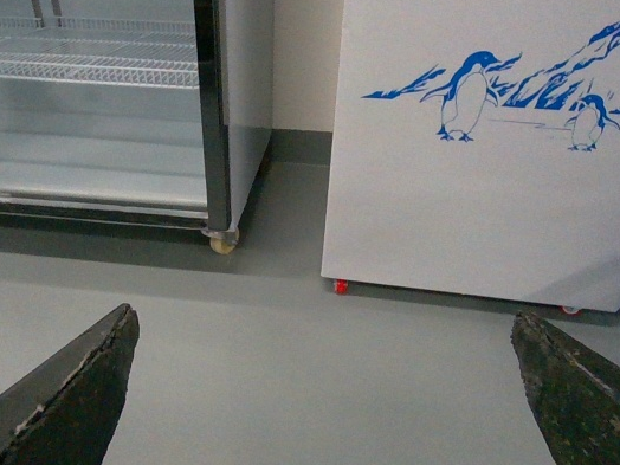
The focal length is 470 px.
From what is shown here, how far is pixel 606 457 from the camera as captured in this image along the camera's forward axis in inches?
3.08

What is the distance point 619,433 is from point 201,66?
0.683m

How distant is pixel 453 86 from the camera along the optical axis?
63.1cm

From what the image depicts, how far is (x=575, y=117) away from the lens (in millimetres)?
636

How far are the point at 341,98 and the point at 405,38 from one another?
11.3 centimetres

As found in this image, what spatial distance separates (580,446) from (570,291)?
794mm

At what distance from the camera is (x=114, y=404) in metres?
0.088

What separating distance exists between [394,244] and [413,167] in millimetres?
139

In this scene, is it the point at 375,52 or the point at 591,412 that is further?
the point at 375,52

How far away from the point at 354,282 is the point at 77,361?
0.826 metres

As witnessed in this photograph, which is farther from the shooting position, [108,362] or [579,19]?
[579,19]

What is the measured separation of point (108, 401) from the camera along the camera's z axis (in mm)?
85

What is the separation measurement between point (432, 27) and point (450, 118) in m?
0.124

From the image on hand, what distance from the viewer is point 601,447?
0.079 meters

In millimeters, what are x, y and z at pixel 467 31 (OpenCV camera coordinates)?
(196, -250, 593)

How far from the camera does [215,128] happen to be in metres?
0.715

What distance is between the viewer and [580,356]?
8.5cm

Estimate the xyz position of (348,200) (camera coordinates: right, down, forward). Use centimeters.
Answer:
(5.9, -5.0, 74.5)

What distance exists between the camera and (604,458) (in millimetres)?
79

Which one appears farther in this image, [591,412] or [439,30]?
[439,30]

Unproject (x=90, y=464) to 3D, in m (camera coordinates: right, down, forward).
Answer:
(-0.039, 0.041, 0.081)
